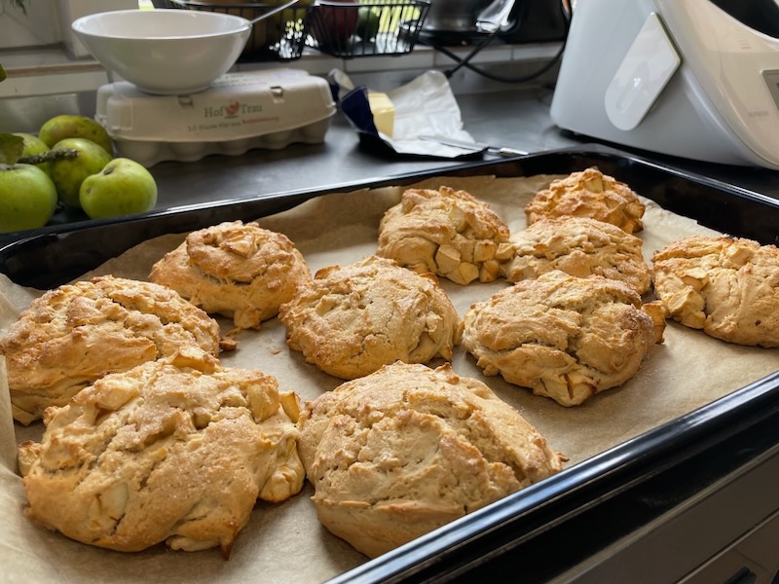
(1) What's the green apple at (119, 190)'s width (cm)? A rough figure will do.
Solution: 6
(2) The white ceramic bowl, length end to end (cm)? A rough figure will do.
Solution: 15
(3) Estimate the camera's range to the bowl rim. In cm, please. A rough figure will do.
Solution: 96
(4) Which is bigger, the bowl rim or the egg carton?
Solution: egg carton
